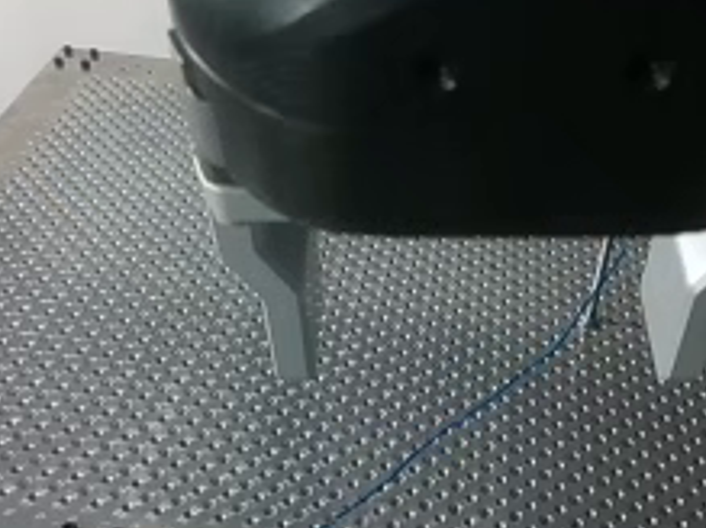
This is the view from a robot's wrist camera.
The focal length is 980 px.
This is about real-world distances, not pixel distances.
**If I drew a straight line from the spot at pixel (207,423) to the spot at pixel (685,500), how long would it be?**
33.4 cm

**Which of the spot at pixel (462,330) and the spot at pixel (685,500) is at the front, depth-wise?**
the spot at pixel (685,500)

**Estimate the camera's range to the spot at pixel (207,423).**
69.2 cm

**How much further from the lens than the spot at pixel (533,481) is the spot at pixel (133,310)?**
13.4 cm

**Could you estimate how far the spot at pixel (691,423) is from the camera?**
70.7 cm

**What's the camera's distance to the spot at pixel (627,381)?**
74.2 cm

